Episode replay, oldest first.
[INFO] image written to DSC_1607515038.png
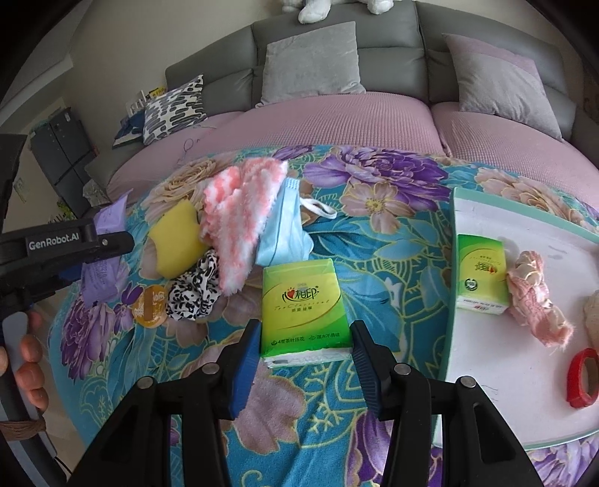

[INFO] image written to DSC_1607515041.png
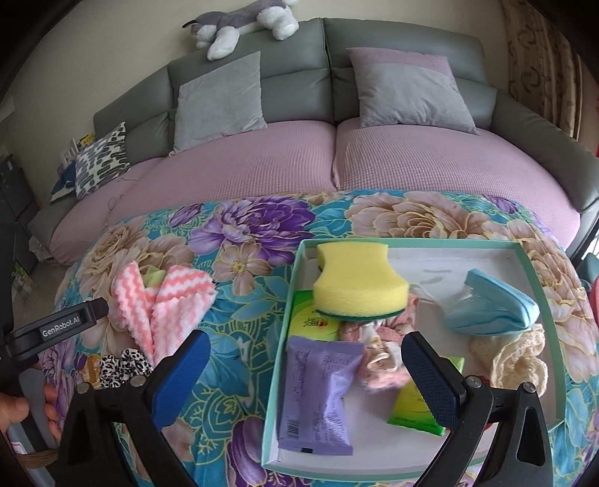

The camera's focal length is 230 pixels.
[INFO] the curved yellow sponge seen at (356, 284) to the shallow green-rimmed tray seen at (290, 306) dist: 0.070 m
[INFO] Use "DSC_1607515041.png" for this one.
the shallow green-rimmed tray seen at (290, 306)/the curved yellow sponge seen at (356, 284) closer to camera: the curved yellow sponge
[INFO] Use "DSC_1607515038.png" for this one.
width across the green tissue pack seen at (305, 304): 0.044 m
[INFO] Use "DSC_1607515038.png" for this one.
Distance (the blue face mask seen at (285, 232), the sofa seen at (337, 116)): 0.442 m
